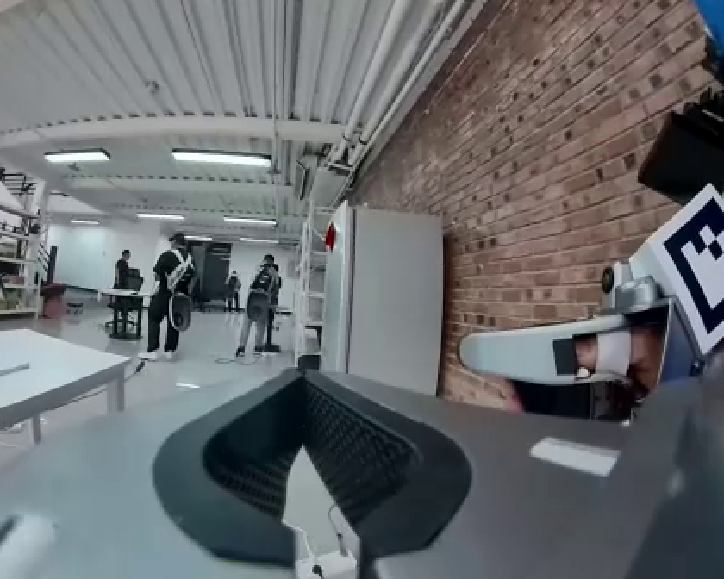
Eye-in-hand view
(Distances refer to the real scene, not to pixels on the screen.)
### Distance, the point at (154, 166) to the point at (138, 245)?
Approximately 2.00 metres.

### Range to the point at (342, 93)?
The point at (342, 93) sits about 2.06 metres away.

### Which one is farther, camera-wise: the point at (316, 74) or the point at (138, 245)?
Looks like the point at (138, 245).

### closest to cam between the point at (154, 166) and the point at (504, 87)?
Looks like the point at (504, 87).

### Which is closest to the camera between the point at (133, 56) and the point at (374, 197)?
Going with the point at (133, 56).

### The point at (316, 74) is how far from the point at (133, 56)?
Best guess: 1.67 metres.

